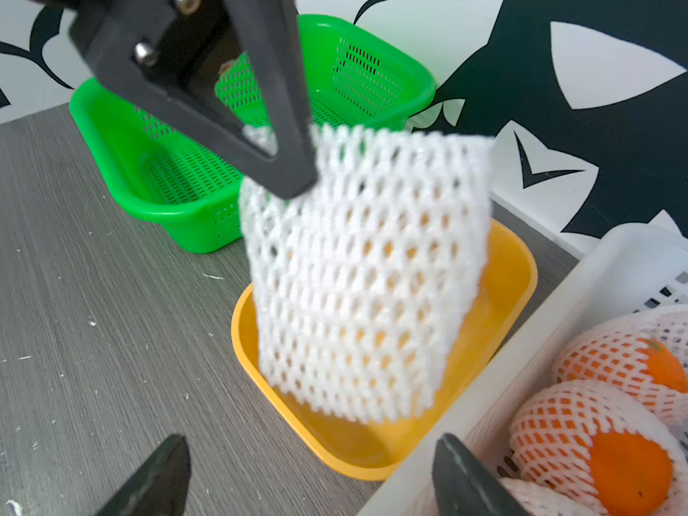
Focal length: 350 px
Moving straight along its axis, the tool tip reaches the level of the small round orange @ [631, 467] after 6.1 cm.
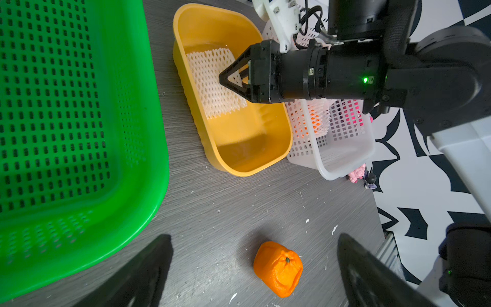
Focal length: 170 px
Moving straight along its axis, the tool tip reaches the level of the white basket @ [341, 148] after 34.6 cm.
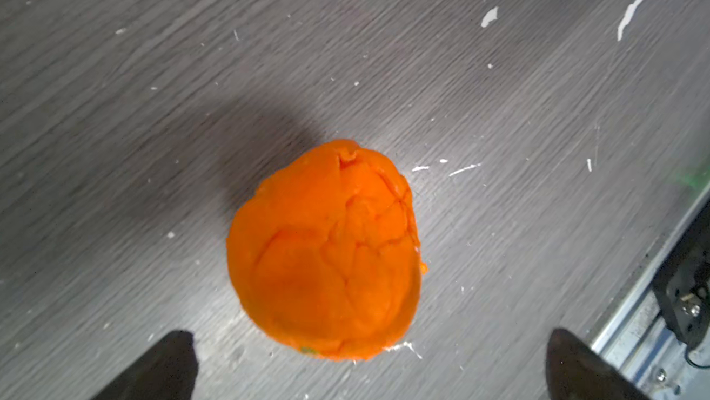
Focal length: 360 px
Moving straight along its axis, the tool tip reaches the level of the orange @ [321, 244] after 0.8 cm.
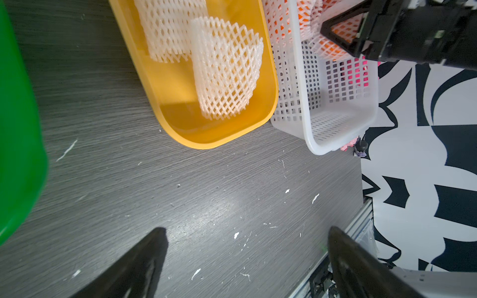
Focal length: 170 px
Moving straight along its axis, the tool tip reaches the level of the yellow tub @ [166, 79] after 15.5 cm.
